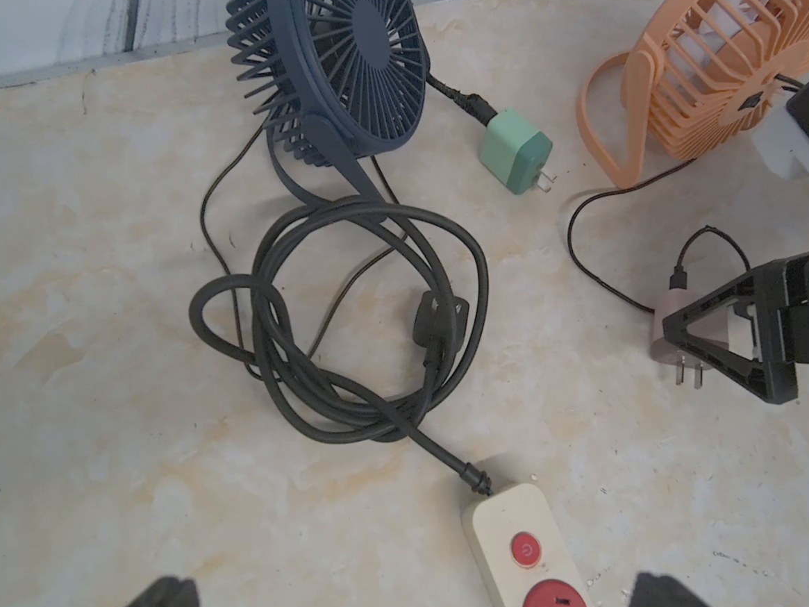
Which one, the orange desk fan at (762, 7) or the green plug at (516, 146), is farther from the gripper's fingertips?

The orange desk fan.

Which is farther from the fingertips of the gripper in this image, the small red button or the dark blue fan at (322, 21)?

The dark blue fan.

